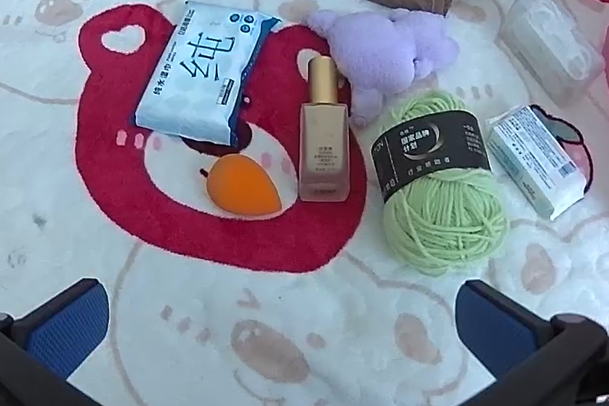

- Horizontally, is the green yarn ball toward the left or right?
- Right.
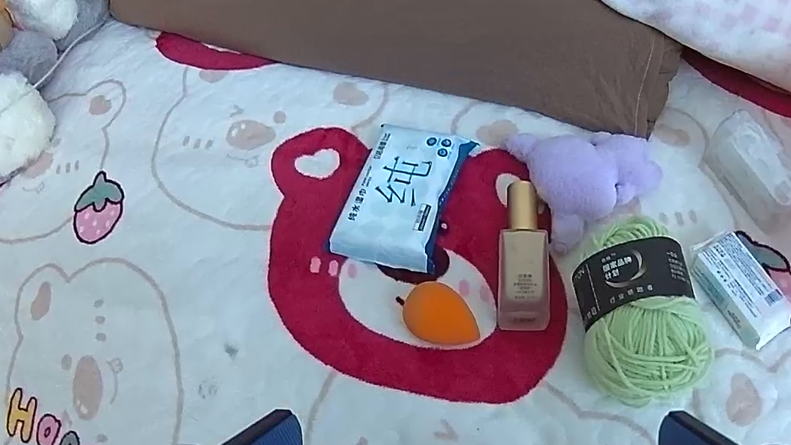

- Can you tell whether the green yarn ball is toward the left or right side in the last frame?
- Right.
